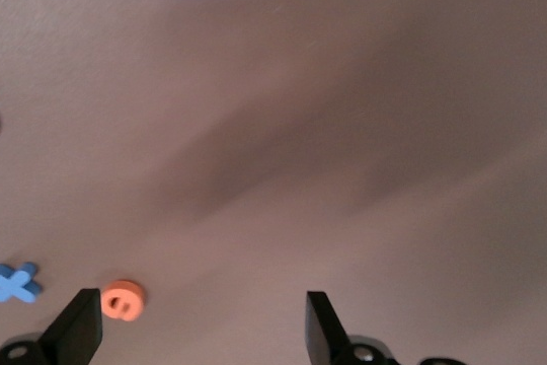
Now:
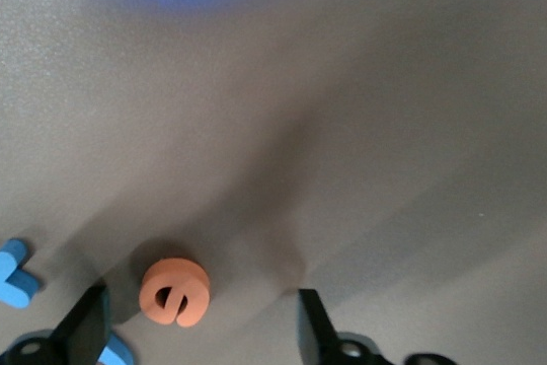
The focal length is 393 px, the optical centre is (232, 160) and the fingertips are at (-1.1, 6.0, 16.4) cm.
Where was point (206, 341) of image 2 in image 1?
[140, 330]
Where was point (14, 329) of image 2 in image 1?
[23, 315]
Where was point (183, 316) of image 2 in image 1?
[126, 315]
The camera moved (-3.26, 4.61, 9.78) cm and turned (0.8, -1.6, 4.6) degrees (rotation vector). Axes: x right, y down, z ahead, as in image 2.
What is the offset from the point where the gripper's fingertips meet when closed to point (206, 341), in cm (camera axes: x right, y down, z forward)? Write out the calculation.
In image 1: (140, 330)
Lens distortion: small
Corrected for the turn = (140, 330) rotated by (-0.8, 1.6, -4.6) degrees = (165, 342)
Disparity in x = 165 - 206 = -41 px
Pixels from centre = 165 - 232 = -67 px
Depth = (focal length * move right - pixels from centre * move ahead) / disparity = (393 * (-3.26) - (-67) * 9.78) / (-41) = (-1281.18 - (-655.26)) / (-41) = -625.92 / (-41) = 15.3 cm
Right of the camera = (x - centre x) * depth / focal length = (206 - 232) * 15.3 / 393 = -1.0 cm
Down from the camera = (y - centre y) * depth / focal length = (341 - 160) * 15.3 / 393 = 7.0 cm
Offset = (right, down, depth) - fingertips = (-1.0, 7.0, 15.3) - (-1.1, 6.0, 16.4) = (0.1, 1.0, -1.1) cm
Would the fingertips close on that exact spot? yes
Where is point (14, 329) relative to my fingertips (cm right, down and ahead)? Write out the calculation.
In image 1: (23, 315)
Lens distortion: small
Corrected for the turn = (23, 315) rotated by (-0.8, 1.6, -4.6) degrees = (49, 335)
Disparity in x = 49 - 14 = 35 px
Pixels from centre = 49 - 232 = -183 px
Depth = (focal length * move right - pixels from centre * move ahead) / disparity = (393 * (-3.26) - (-183) * 9.78) / 35 = (-1281.18 - (-1789.74)) / 35 = 508.56 / 35 = 14.5 cm
Right of the camera = (x - centre x) * depth / focal length = (14 - 232) * 14.5 / 393 = -8.0 cm
Down from the camera = (y - centre y) * depth / focal length = (329 - 160) * 14.5 / 393 = 6.2 cm
Offset = (right, down, depth) - fingertips = (-8.0, 6.2, 14.5) - (-1.1, 6.0, 16.4) = (-6.9, 0.2, -1.9) cm
Would the fingertips close on that exact spot? no
